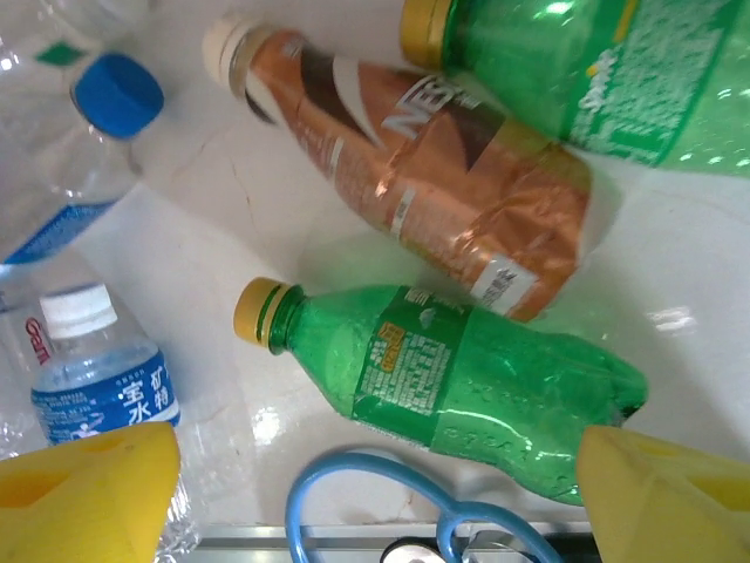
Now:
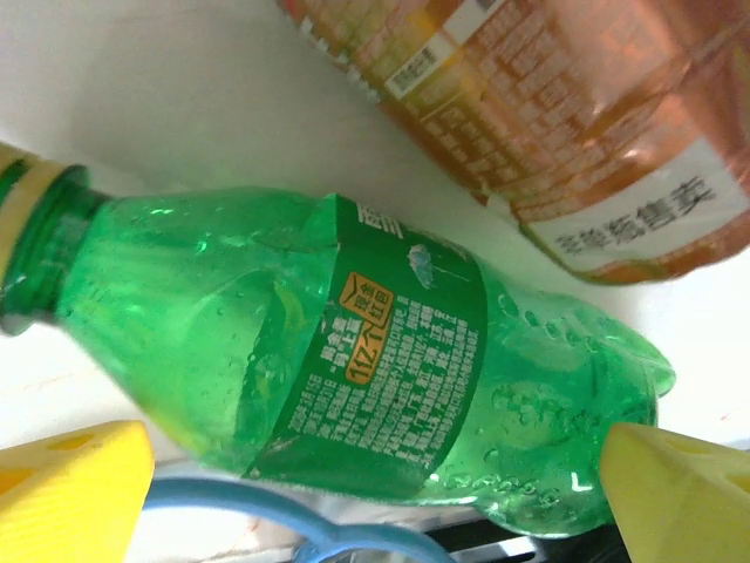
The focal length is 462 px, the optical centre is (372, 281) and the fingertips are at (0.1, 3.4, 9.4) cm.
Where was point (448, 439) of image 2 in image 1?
[436, 403]
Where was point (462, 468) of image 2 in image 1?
[452, 424]
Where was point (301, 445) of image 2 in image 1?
[368, 399]
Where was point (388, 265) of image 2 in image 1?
[406, 318]
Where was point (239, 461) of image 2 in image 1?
[348, 408]
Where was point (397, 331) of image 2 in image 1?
[405, 347]
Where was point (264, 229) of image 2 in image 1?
[354, 306]
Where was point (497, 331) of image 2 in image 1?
[465, 348]
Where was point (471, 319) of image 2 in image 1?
[448, 343]
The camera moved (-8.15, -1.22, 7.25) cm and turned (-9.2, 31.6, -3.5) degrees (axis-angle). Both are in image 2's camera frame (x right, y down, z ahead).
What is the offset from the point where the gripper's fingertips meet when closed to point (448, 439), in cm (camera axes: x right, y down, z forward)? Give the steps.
In image 1: (436, 403)
Lens distortion: small
Corrected for the turn = (436, 403) rotated by (9.2, -31.6, 3.5) degrees = (165, 327)
Parallax in x = 165 - 448 = -283 px
Pixels from centre = 165 - 372 = -207 px
Depth = (focal length * move right - pixels from centre * move ahead) / parallax = (462 * (-8.15) - (-207) * 7.25) / (-283) = (-3765.3 - (-1500.75)) / (-283) = -2264.55 / (-283) = 8.0 cm
Right of the camera = (x - centre x) * depth / focal length = (448 - 372) * 8.0 / 462 = 1.3 cm
Down from the camera = (y - centre y) * depth / focal length = (439 - 281) * 8.0 / 462 = 2.7 cm
Offset = (right, down, depth) - fingertips = (1.3, 2.7, 8.0) - (0.1, 3.4, 9.4) = (1.2, -0.7, -1.4) cm
Would the fingertips close on that exact spot? maybe
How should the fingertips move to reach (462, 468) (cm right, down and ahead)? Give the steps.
In image 1: (452, 424)
Lens distortion: small
Corrected for the turn = (452, 424) rotated by (9.2, -31.6, 3.5) degrees = (182, 347)
Parallax in x = 182 - 462 = -280 px
Pixels from centre = 182 - 372 = -190 px
Depth = (focal length * move right - pixels from centre * move ahead) / parallax = (462 * (-8.15) - (-190) * 7.25) / (-280) = (-3765.3 - (-1377.5)) / (-280) = -2387.8 / (-280) = 8.5 cm
Right of the camera = (x - centre x) * depth / focal length = (462 - 372) * 8.5 / 462 = 1.7 cm
Down from the camera = (y - centre y) * depth / focal length = (468 - 281) * 8.5 / 462 = 3.4 cm
Offset = (right, down, depth) - fingertips = (1.7, 3.4, 8.5) - (0.1, 3.4, 9.4) = (1.6, 0.0, -0.9) cm
Would the fingertips close on that exact spot? yes
